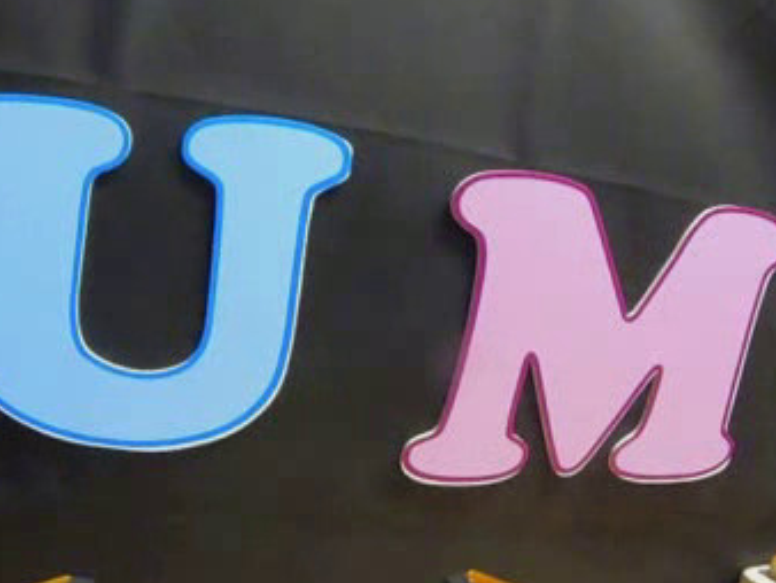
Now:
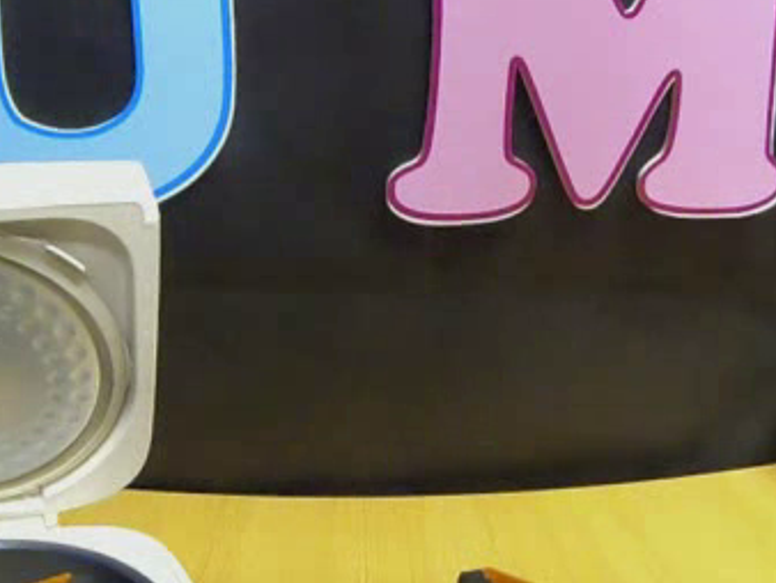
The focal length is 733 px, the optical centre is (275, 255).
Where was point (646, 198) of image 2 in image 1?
[616, 468]
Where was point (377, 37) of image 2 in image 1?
[418, 319]
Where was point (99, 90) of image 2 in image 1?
[166, 333]
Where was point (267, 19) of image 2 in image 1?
[328, 292]
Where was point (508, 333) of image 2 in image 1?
[478, 566]
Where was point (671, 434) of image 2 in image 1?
out of view
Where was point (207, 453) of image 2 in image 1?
out of view
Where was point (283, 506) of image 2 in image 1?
out of view
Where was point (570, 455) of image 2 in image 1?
out of view
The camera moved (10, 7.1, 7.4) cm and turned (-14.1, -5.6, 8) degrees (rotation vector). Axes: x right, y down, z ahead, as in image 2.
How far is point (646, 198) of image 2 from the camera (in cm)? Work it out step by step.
In image 1: (616, 468)
Lens distortion: too large to triangulate
Depth ~ 53.6 cm
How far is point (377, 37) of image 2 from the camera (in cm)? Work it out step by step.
In image 1: (418, 319)
Lens distortion: too large to triangulate
Depth ~ 50.2 cm
